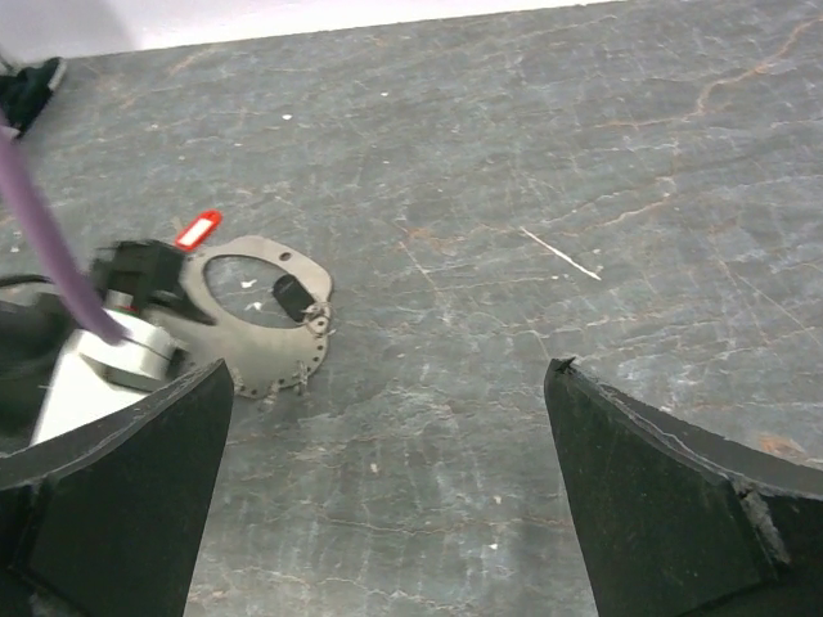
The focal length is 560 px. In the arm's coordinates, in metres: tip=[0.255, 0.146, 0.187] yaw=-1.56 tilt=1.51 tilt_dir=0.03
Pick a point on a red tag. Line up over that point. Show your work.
Red tag: pixel (205, 224)
Going straight down, the gripper lands at: (467, 534)
Error right in the image ≈ -0.205 m
Error up in the image ≈ 0.262 m
Image right, in the arm's axes = (cos(yaw), sin(yaw)) = (cos(-1.56), sin(-1.56)) = (0.011, -1.000)
Image up, in the arm's axes = (-sin(yaw), cos(yaw)) = (1.000, 0.011)
Move = error right · image right + error up · image up = -0.205 · (0.011, -1.000) + 0.262 · (1.000, 0.011) = (0.260, 0.208) m
Goal = tip + move = (0.255, 0.146) + (0.260, 0.208) = (0.515, 0.354) m
Length of the move = √(0.260² + 0.208²) = 0.333 m
Lined up before moving (within 0.02 m)? 0.333 ≥ 0.02, so no
